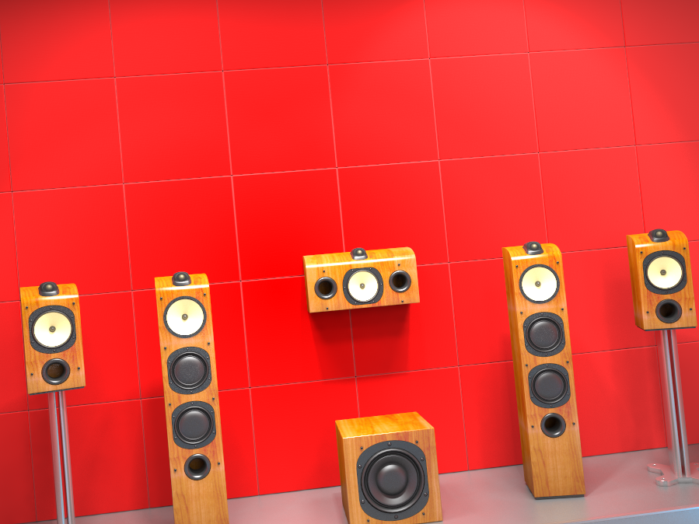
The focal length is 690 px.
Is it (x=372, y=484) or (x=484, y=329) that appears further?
(x=484, y=329)

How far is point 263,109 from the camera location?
129 inches

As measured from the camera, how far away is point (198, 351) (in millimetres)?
2665

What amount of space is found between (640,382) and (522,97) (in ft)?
4.97

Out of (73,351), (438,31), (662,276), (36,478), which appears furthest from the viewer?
(438,31)

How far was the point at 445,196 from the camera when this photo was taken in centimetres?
334

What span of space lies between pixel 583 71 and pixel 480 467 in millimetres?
2006

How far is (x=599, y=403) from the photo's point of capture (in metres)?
3.38

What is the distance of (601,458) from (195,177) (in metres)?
2.35

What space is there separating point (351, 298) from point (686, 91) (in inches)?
79.7

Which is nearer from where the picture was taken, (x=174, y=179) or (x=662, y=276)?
(x=662, y=276)

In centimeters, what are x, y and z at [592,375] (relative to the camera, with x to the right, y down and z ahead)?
(119, 56, 338)

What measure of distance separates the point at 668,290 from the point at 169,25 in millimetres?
2521

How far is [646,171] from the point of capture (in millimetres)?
3452

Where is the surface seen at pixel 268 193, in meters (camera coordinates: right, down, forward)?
(-0.38, -0.32, 3.26)

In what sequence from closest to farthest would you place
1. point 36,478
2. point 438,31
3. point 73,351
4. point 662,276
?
point 73,351 < point 662,276 < point 36,478 < point 438,31

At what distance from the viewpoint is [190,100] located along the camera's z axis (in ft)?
10.6

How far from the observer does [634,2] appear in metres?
3.48

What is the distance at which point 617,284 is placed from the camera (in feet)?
11.2

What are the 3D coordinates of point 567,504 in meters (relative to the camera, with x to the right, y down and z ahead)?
(0.86, 0.96, 2.73)

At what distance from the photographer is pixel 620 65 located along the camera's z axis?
3.46 m

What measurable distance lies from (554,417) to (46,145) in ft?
8.34

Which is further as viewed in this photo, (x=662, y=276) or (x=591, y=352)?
(x=591, y=352)
